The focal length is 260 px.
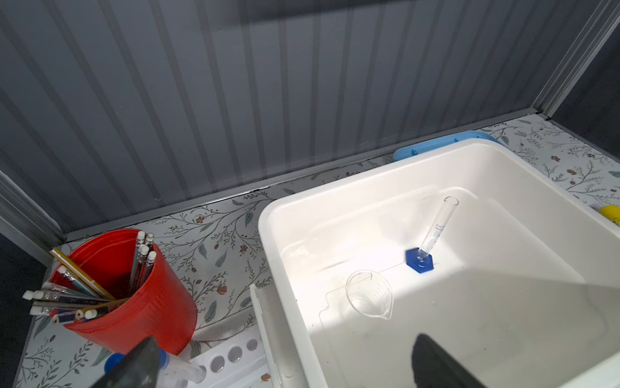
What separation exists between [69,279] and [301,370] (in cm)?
25.9

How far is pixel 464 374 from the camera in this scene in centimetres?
7.7

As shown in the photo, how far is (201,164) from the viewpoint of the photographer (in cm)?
50.8

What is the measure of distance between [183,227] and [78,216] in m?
0.216

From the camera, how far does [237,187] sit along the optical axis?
0.556 m

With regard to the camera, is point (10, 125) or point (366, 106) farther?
point (366, 106)

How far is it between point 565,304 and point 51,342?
66.2 centimetres

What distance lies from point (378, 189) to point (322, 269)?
14.6 cm

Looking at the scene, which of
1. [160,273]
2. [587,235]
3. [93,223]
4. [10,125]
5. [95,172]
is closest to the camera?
[160,273]

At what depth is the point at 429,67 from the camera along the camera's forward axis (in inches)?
22.23

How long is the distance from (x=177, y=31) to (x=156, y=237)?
0.320m

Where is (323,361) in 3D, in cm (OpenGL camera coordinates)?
(1.7, -20.4, -34.5)

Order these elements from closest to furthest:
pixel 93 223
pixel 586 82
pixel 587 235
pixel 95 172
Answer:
1. pixel 587 235
2. pixel 95 172
3. pixel 93 223
4. pixel 586 82

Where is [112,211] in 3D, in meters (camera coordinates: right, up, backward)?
(-0.401, -0.034, -0.498)

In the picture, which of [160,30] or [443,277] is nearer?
[160,30]

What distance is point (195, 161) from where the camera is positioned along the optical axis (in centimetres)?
49.8

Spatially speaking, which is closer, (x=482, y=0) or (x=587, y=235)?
(x=587, y=235)

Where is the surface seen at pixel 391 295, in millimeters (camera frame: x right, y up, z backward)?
(119, -142, -407)

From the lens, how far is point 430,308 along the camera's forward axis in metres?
0.398

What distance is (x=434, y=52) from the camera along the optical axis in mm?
546

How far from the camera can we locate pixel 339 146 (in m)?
0.618

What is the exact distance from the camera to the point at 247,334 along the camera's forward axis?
319 mm

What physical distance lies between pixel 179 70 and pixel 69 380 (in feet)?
1.406
